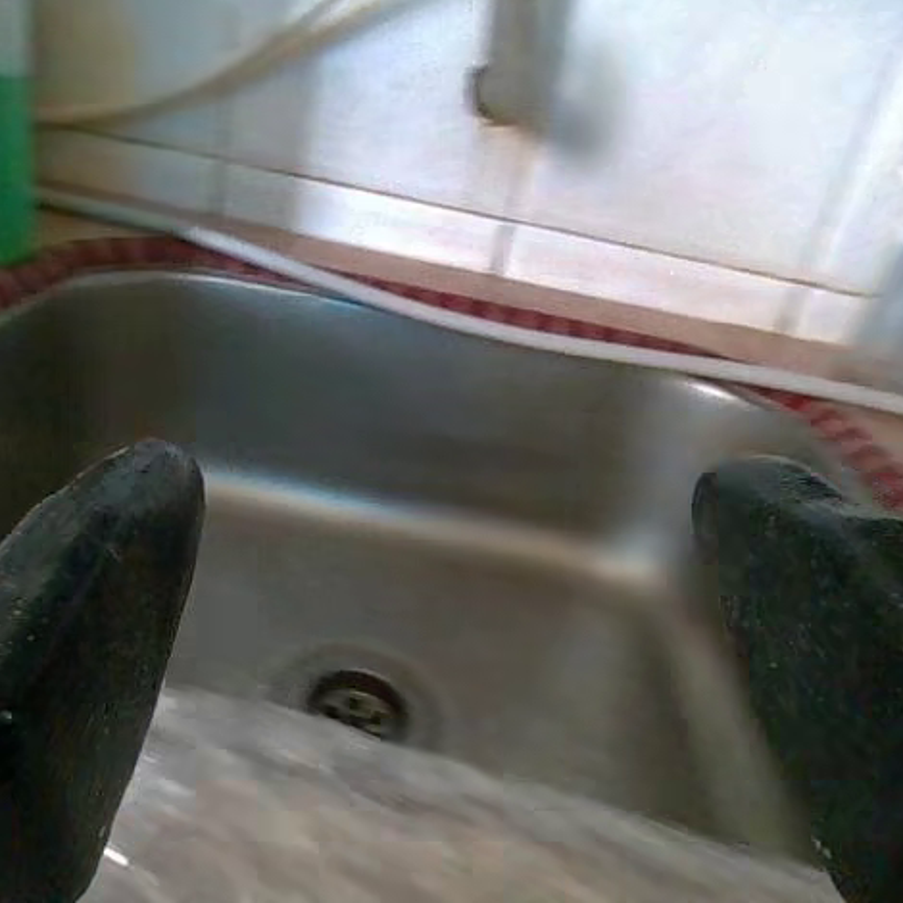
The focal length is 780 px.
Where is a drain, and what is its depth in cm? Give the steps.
Location: (356, 700)
Edges: (316, 683), (407, 718)
Size in the image = √((407 − 316)² + (718 − 683)²) = 97 px
True size ≈ 4.9 cm
Depth = focal length × true size / size in the image = 780 × 4.9 / 97 = 39.4 cm
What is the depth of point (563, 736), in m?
0.385
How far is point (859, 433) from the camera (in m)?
0.384
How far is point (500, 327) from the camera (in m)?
0.444
